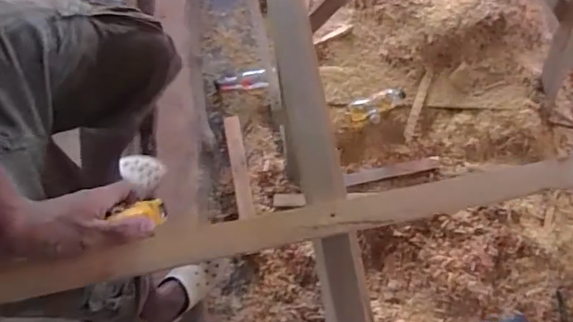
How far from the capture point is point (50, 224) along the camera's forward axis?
508mm

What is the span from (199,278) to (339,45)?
81.2cm

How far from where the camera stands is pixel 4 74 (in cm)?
63.4

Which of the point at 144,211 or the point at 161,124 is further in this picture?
the point at 161,124

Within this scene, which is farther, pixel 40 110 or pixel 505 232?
pixel 505 232

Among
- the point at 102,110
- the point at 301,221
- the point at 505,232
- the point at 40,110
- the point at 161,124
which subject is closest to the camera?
the point at 301,221

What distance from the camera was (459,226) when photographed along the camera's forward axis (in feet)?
4.599

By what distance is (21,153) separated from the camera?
2.194ft

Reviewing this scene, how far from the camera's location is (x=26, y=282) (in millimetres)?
530

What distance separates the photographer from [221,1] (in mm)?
1717

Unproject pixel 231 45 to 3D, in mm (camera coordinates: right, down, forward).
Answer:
(-183, -396, 1663)

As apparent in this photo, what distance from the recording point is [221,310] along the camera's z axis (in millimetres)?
1444

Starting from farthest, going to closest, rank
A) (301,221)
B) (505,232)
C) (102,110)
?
1. (505,232)
2. (102,110)
3. (301,221)

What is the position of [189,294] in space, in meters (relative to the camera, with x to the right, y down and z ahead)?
(-0.237, 0.328, 1.311)

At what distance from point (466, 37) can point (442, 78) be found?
0.150 metres

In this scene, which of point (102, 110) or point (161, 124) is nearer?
point (102, 110)

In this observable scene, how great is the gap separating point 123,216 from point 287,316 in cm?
99.5

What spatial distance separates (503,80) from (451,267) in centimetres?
59.2

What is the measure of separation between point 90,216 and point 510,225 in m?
1.197

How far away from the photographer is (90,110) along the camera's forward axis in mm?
792

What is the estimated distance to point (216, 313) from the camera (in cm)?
144.0

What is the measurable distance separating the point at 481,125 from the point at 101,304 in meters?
1.123

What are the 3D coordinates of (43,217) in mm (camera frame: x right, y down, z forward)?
(-231, 51, 508)
